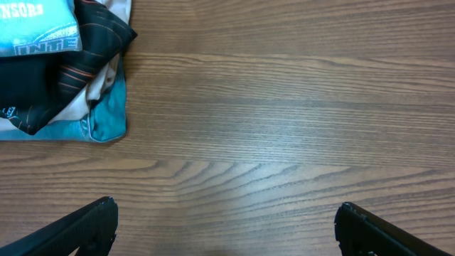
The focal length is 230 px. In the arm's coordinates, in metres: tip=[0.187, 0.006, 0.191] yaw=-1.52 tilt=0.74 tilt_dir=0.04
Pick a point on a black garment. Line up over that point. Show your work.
Black garment: at (67, 70)
Where the gripper would land: (226, 201)
Offset right in the image: about -0.166 m
Offset up in the image: about 0.130 m
Image right, in the arm's axes = (cos(yaw), sin(yaw)) = (cos(-1.52), sin(-1.52)) = (0.051, -0.999)
Image up, in the arm's axes = (-sin(yaw), cos(yaw)) = (0.999, 0.051)
Move = offset right * image right + offset up * image up = -0.166 * (0.051, -0.999) + 0.130 * (0.999, 0.051) = (0.121, 0.172) m
Goal = tip + move = (0.187, 0.006) + (0.121, 0.172) = (0.308, 0.178) m
Distance to move = sqrt(0.121^2 + 0.172^2) = 0.210 m
Lined up before moving (within 0.02 m)? 0.210 >= 0.02, so no
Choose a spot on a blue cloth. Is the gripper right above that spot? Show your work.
Blue cloth: at (102, 126)
Where the gripper would land: (226, 201)
Offset right in the image: about -0.155 m
Offset up in the image: about 0.087 m
Image right, in the arm's axes = (cos(yaw), sin(yaw)) = (cos(-1.52), sin(-1.52)) = (0.051, -0.999)
Image up, in the arm's axes = (-sin(yaw), cos(yaw)) = (0.999, 0.051)
Move = offset right * image right + offset up * image up = -0.155 * (0.051, -0.999) + 0.087 * (0.999, 0.051) = (0.079, 0.159) m
Goal = tip + move = (0.187, 0.006) + (0.079, 0.159) = (0.266, 0.165) m
Distance to move = sqrt(0.079^2 + 0.159^2) = 0.178 m
Lined up (within 0.02 m)? 0.178 >= 0.02, so no
